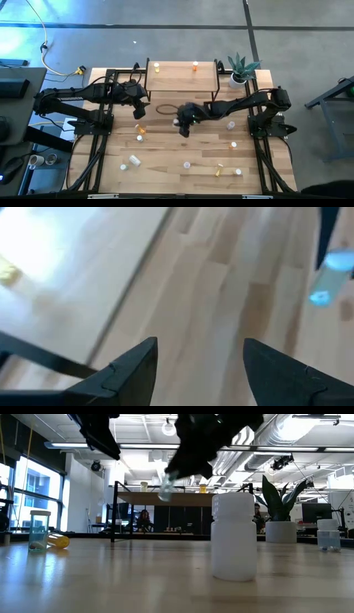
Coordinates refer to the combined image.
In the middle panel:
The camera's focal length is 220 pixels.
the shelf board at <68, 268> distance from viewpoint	22.6 cm
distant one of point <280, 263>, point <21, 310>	point <280, 263>
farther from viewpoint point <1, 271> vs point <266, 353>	point <1, 271>
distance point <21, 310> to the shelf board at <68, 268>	5.8 cm
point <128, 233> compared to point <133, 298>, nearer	point <128, 233>
